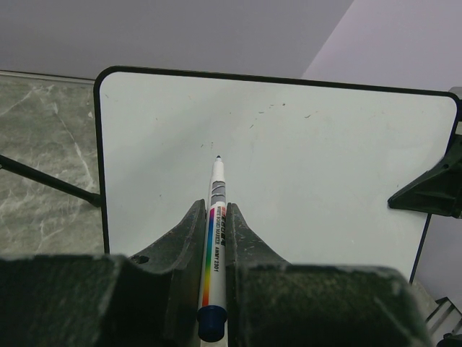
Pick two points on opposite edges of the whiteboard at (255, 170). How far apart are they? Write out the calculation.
Real size ≈ 36.7 cm
Endpoints: (99, 158), (407, 183)
Size in the image = sqrt((407 - 99)^2 + (183 - 158)^2) = 309 px
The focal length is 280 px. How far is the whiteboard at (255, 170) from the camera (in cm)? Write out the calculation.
Depth = focal length * real size / size in the image = 280 * 36.7 / 309 = 33.3 cm
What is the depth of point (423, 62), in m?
0.653
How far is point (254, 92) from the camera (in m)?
0.294
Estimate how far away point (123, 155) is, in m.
0.283
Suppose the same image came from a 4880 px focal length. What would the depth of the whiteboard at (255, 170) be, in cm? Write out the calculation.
Depth = focal length * real size / size in the image = 4880 * 36.7 / 309 = 579.6 cm
